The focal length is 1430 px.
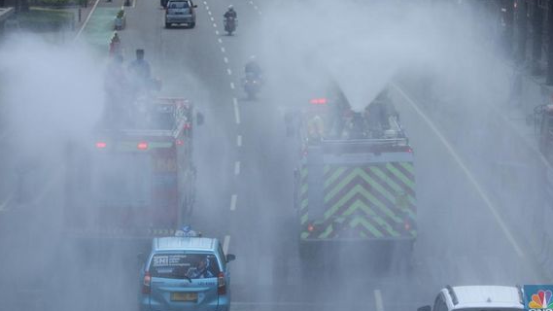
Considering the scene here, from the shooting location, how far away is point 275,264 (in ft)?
105

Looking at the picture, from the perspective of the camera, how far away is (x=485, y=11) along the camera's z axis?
2962 inches

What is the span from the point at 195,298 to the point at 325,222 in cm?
641

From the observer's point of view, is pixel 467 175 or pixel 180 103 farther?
pixel 467 175

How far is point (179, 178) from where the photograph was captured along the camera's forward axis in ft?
101

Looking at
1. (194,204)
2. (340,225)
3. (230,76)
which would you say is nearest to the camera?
(340,225)

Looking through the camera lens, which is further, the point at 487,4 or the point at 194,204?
the point at 487,4

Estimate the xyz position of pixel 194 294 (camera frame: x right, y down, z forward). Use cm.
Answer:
(-143, 245, 2516)

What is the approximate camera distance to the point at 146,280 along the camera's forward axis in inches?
991

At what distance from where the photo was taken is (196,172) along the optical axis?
136ft

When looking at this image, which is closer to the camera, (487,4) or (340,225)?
(340,225)

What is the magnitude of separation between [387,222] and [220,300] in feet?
21.8

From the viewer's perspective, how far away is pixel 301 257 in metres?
32.5

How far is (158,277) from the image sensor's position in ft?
82.4

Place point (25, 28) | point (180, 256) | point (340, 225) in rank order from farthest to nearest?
point (25, 28)
point (340, 225)
point (180, 256)

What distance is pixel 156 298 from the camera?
25135mm

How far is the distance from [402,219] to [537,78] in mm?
36355

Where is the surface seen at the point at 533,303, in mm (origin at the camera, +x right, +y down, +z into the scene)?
(4019, 2322, 22476)

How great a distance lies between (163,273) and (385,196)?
718 centimetres

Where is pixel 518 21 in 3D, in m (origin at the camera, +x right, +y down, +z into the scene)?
(12.48, -6.89, 74.05)

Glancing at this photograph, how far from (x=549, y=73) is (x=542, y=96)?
14.8 feet

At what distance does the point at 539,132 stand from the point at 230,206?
1290cm

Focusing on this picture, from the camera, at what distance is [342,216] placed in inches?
1219
